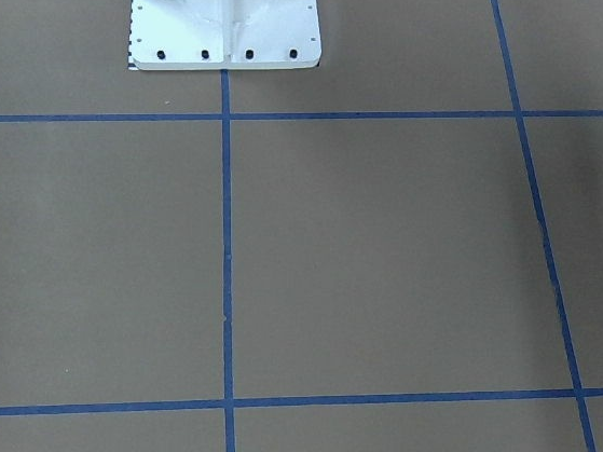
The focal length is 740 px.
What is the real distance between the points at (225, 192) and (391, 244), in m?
0.220
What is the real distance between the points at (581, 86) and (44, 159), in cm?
74.5
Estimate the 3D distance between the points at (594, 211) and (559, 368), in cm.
23.0
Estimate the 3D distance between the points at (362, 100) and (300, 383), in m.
0.416
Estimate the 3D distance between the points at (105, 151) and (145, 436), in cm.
38.4
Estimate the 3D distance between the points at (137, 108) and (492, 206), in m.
0.487
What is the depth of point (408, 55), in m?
1.062
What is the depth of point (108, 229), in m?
0.916
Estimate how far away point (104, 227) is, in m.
0.918
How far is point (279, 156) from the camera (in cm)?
97.3
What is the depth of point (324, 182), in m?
0.963
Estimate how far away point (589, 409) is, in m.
0.852
